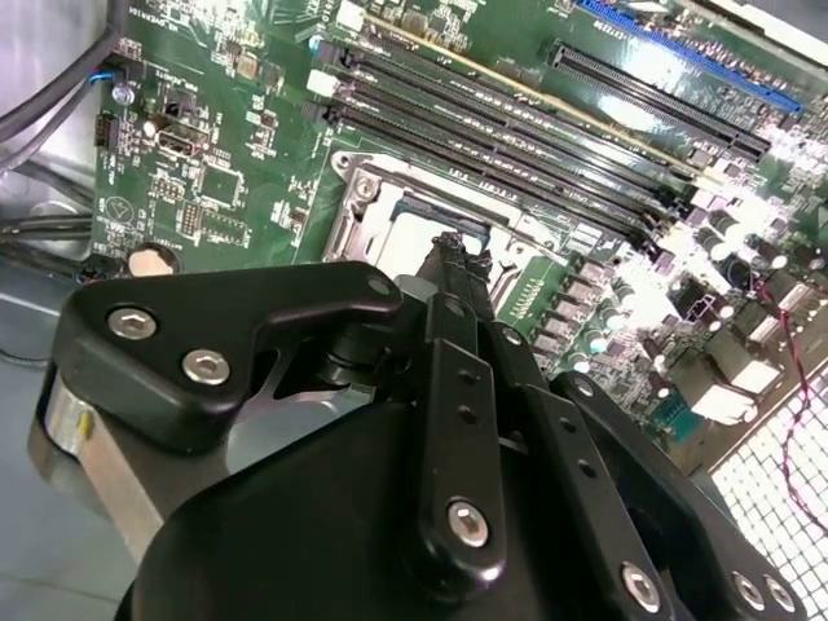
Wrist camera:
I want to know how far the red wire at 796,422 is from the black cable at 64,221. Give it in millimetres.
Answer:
339 mm
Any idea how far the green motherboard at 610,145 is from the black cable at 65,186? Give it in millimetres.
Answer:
241 mm
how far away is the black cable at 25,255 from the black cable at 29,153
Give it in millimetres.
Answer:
119 mm
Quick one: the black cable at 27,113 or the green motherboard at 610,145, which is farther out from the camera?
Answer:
the green motherboard
